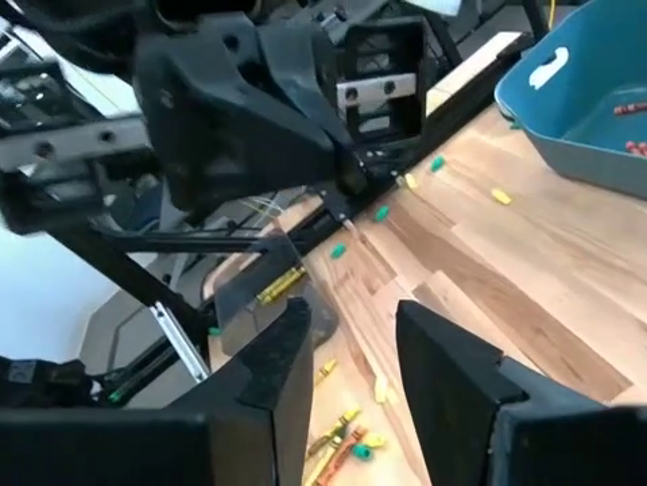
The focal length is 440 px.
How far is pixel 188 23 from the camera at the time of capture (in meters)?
0.186

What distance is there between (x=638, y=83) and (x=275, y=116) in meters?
0.571

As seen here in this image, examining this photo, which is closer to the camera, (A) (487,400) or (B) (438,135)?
(A) (487,400)

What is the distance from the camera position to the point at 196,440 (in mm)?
34

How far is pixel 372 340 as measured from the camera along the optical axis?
0.520 m

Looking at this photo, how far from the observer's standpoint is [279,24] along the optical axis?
16.3 cm

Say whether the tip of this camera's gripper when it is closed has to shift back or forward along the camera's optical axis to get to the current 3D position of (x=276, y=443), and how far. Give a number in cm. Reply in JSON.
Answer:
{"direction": "back", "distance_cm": 5.2}

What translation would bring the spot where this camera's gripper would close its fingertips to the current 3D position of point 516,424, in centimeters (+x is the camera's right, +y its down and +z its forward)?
(1.5, 0.4, -5.4)

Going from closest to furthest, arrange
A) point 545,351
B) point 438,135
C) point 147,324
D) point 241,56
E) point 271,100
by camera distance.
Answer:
point 271,100 → point 241,56 → point 545,351 → point 438,135 → point 147,324

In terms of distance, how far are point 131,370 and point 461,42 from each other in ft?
10.123

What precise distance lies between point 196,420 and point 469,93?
790 mm

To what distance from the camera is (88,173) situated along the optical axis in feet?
0.539

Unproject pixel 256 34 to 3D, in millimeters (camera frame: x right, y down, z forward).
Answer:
(-24, -75, 157)

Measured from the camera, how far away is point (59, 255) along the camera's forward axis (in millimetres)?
3146

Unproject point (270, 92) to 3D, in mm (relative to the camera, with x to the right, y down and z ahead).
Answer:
(-18, -52, 151)

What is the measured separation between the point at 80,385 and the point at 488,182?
0.736m

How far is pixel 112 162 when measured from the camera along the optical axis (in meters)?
0.165

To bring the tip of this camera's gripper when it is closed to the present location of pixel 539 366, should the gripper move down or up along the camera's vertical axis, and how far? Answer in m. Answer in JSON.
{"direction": "down", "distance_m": 0.090}

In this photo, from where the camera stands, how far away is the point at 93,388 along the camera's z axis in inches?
30.53

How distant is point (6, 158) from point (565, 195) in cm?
51.3

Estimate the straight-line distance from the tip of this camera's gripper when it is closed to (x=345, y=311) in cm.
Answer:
47.9

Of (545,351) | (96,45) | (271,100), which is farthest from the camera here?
(545,351)

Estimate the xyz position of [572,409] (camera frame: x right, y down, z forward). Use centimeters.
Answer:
(3.3, 2.2, 5.8)

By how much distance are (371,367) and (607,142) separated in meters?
0.374

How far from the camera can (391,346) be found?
49.8 centimetres

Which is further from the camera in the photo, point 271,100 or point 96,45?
point 96,45

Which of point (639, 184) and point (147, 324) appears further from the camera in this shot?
point (147, 324)
